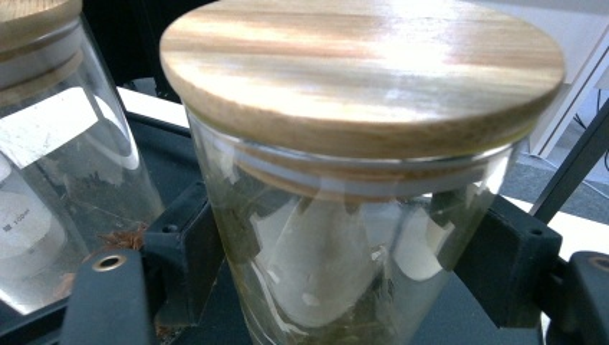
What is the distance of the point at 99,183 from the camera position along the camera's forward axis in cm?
9.8

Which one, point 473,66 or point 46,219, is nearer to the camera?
point 473,66

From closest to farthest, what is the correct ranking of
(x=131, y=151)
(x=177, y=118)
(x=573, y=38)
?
(x=131, y=151) → (x=177, y=118) → (x=573, y=38)

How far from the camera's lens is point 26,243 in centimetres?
9.1

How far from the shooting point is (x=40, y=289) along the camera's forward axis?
4.01 inches

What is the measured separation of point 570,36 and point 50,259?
1.453 metres

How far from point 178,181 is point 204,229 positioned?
20.1 centimetres

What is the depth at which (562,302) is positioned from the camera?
0.062 metres

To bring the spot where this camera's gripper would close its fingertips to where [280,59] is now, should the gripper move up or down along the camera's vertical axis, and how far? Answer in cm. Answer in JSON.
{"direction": "up", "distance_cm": 2.4}

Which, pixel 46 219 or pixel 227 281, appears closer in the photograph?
pixel 46 219

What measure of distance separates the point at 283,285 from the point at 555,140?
5.206 ft

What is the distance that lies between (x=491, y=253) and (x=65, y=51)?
4.55 inches

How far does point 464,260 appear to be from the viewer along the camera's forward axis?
0.084 m

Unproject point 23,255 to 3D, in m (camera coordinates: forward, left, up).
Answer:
(0.092, 0.083, -0.024)

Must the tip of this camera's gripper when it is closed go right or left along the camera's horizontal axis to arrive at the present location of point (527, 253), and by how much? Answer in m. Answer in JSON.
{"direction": "right", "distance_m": 0.038}

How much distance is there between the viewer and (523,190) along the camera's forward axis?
1.295 metres

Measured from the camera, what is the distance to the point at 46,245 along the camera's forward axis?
9.5 cm

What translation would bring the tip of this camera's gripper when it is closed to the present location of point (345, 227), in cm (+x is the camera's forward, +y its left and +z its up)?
(-6.4, 0.3, 0.0)

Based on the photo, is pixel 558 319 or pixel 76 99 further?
pixel 76 99

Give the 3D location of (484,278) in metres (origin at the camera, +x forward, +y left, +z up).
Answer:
(0.076, -0.045, -0.026)

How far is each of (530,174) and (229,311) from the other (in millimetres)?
1483

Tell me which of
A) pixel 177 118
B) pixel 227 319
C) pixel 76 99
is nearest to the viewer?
pixel 76 99

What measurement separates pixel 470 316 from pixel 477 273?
124 millimetres

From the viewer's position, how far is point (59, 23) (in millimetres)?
74

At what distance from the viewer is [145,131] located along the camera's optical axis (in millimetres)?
311

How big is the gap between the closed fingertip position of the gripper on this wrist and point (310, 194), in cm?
6.9

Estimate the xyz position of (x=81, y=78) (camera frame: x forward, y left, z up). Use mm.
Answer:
(85, 61, 26)
